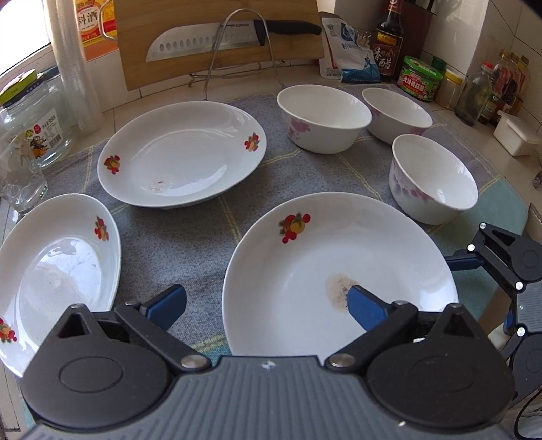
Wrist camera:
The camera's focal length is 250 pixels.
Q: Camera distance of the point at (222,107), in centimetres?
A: 28.7 cm
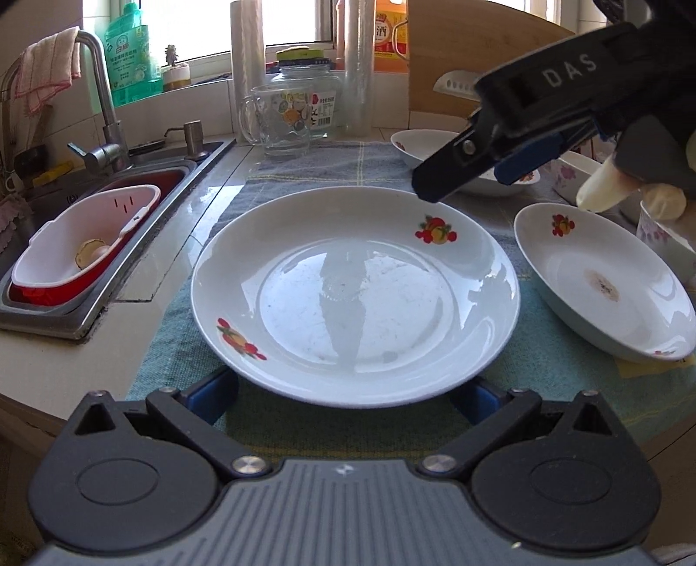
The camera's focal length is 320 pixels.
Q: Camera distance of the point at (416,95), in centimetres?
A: 42.6 cm
